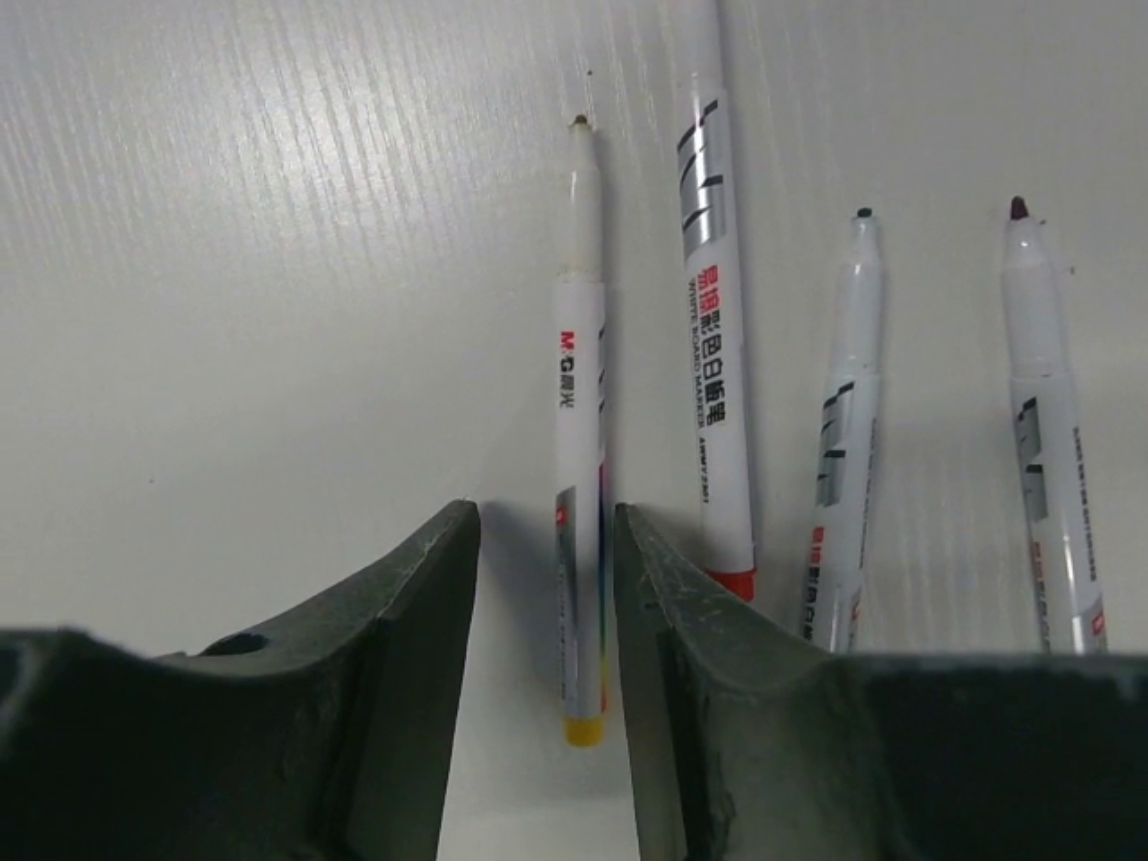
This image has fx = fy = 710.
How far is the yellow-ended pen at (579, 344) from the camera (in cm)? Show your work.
Physical size ≈ 13.4 cm
Opposite edges: (578, 115), (582, 747)
Apparent size = √((582 - 578)² + (747 - 115)²) = 632 px
Depth = focal length · physical size / apparent size = 710 · 13.4 / 632 = 15.1 cm
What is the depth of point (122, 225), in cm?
15.0
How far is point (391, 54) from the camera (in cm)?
13.7
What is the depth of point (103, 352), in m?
0.156
